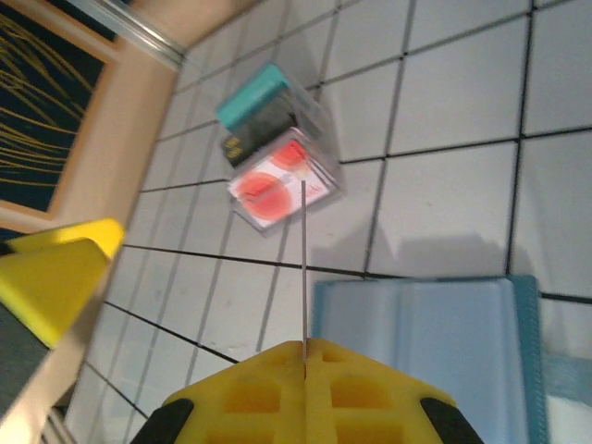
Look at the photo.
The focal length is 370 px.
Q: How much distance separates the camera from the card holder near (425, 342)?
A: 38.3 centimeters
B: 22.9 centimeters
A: B
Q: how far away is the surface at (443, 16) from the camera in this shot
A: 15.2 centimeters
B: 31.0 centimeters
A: B
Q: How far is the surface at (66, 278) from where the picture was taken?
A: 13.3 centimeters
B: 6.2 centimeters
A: A
